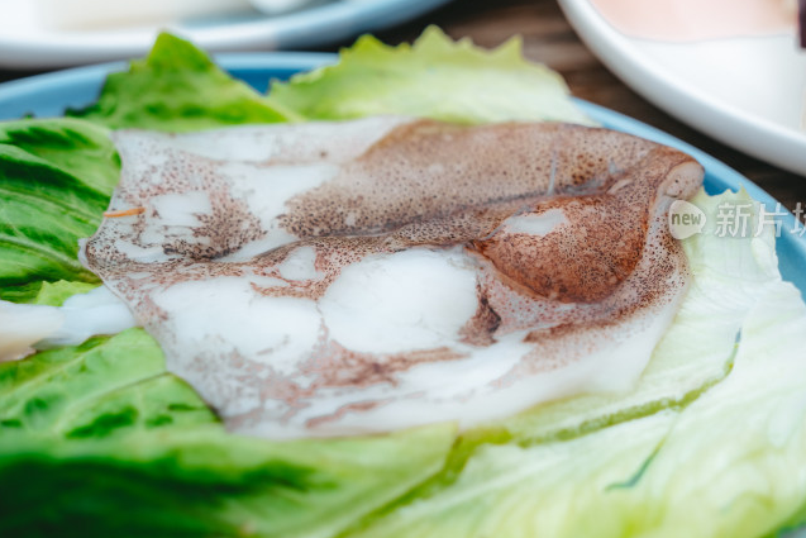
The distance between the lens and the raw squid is twenty-three centimetres.
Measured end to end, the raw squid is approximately eleven centimetres.
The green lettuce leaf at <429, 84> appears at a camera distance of thirty centimetres.
